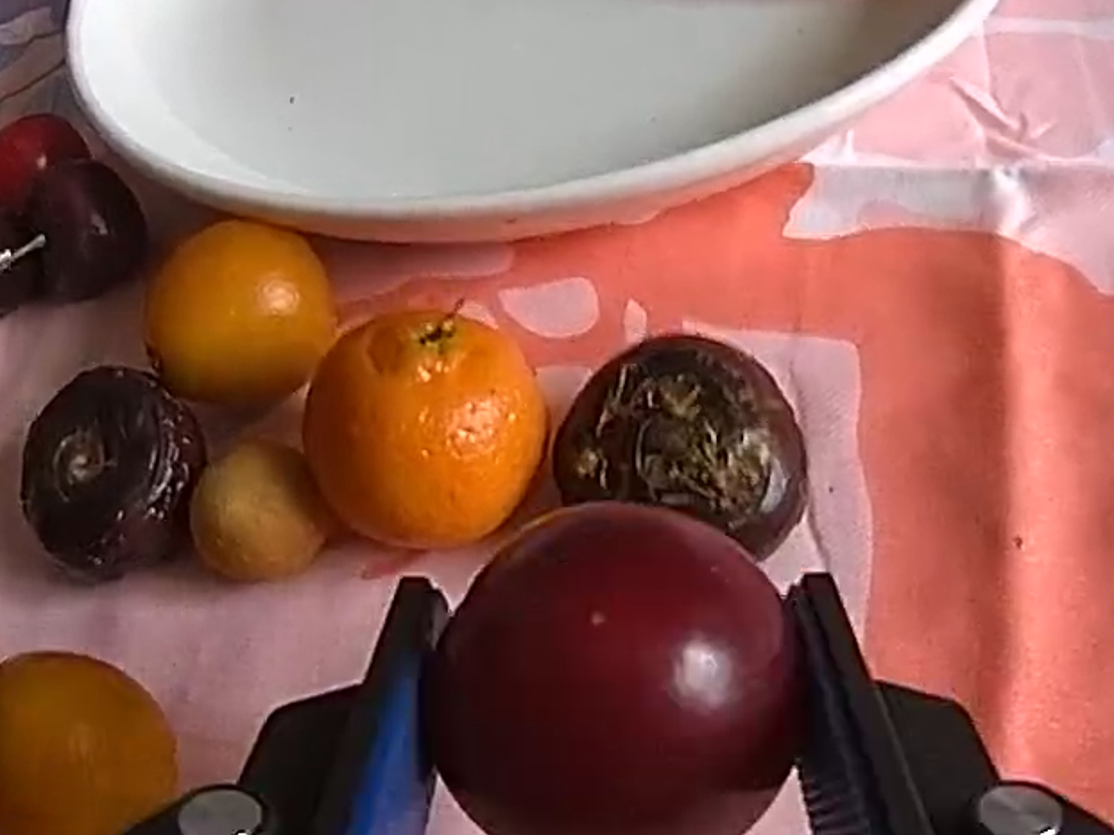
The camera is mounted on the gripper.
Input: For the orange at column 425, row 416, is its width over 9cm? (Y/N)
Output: N.
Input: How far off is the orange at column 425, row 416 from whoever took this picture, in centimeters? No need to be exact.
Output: Estimated at 17cm.
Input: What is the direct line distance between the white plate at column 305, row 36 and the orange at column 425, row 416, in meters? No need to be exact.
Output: Best guess: 0.15m.
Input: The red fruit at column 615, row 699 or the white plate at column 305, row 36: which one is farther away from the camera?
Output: The white plate is more distant.
